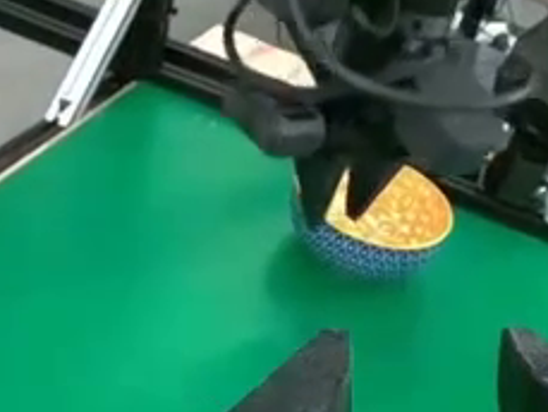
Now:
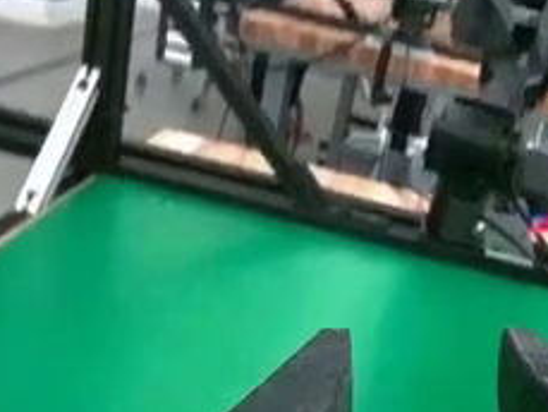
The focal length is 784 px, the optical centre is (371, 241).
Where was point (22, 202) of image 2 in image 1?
[54, 112]
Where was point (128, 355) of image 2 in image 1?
[146, 315]
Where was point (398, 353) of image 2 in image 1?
[436, 332]
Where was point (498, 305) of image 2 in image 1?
out of view
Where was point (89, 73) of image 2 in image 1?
out of view
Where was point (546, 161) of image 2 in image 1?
out of view
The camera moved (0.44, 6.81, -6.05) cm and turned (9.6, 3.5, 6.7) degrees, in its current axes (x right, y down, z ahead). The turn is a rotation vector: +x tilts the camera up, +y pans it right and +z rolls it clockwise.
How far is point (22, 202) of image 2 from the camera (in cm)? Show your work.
In image 1: (54, 112)
Lens distortion: small
Without the rotation = (54, 112) rotated by (-9.6, -3.5, -6.7) degrees = (-5, 284)
Disparity in y = 284 - 202 = 82 px
Pixels from centre = 284 - 241 = 43 px
Depth = (focal length · move down - pixels from centre · move ahead) / disparity = (784 · 6.81 - 43 · (-6.05)) / 82 = (5339.04 - (-260.15)) / 82 = 5599.19 / 82 = 68.3 cm
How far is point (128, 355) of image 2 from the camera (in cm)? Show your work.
In image 1: (146, 315)
Lens distortion: small
Without the rotation = (146, 315) rotated by (-9.6, -3.5, -6.7) degrees = (103, 484)
Disparity in y = 484 - 355 = 129 px
Pixels from centre = 484 - 241 = 243 px
Depth = (focal length · move down - pixels from centre · move ahead) / disparity = (784 · 6.81 - 243 · (-6.05)) / 129 = (5339.04 - (-1470.15)) / 129 = 6809.19 / 129 = 52.8 cm
